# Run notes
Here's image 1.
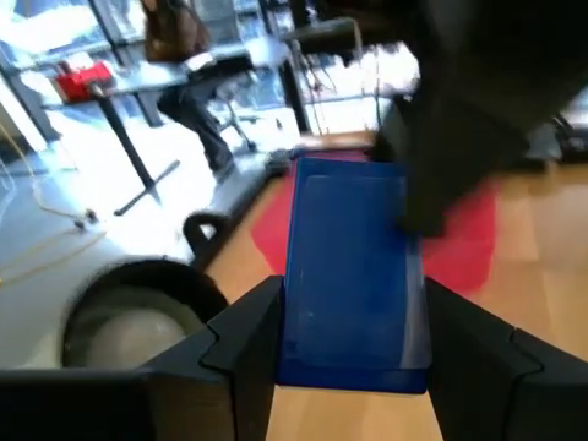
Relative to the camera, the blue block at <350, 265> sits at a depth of 0.10 meters.
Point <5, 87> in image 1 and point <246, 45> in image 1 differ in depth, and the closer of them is point <246, 45> in image 1.
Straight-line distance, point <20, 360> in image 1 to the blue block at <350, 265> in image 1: 2.19 meters.
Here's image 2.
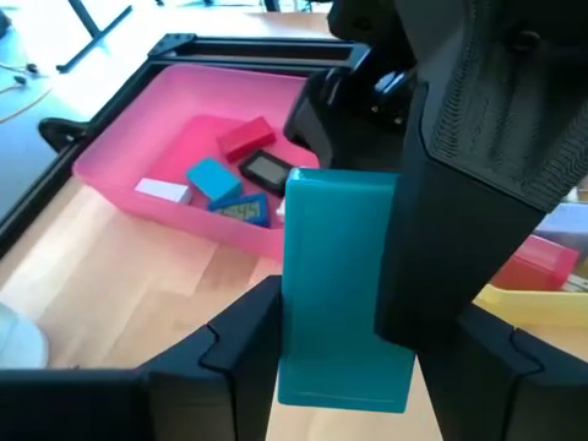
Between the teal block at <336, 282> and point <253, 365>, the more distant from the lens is the teal block at <336, 282>.
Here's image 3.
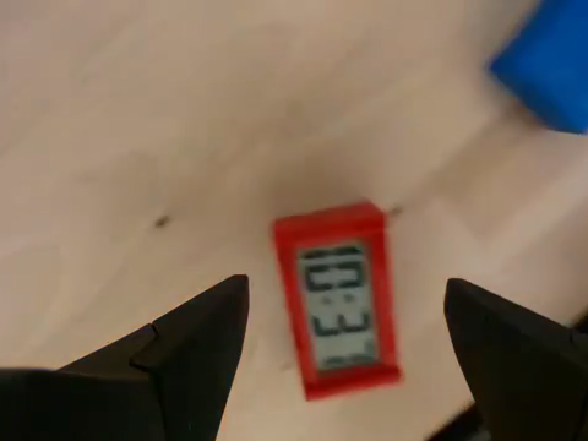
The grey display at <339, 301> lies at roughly 0.13 meters from the camera.
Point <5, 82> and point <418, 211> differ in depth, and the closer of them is point <5, 82>.
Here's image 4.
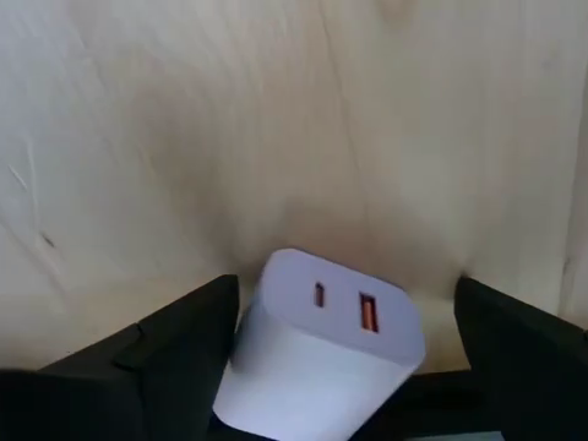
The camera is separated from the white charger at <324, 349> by 0.09 meters.
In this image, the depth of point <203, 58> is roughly 0.08 meters.
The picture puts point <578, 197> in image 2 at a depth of 0.34 meters.
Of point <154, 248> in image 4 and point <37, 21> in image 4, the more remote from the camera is point <154, 248> in image 4.
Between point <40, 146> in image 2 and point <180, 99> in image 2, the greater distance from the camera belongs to point <40, 146> in image 2.
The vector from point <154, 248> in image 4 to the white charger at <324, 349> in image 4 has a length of 0.05 meters.
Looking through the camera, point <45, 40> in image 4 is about 0.08 meters away.
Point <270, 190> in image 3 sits 0.13 meters from the camera.
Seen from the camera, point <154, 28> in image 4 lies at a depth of 0.08 meters.
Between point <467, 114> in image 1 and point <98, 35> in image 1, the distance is 4.25 meters.
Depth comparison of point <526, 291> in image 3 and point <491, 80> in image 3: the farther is point <526, 291> in image 3.
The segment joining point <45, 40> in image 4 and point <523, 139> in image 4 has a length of 0.10 meters.
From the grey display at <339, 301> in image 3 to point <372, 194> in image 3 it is 0.04 meters.
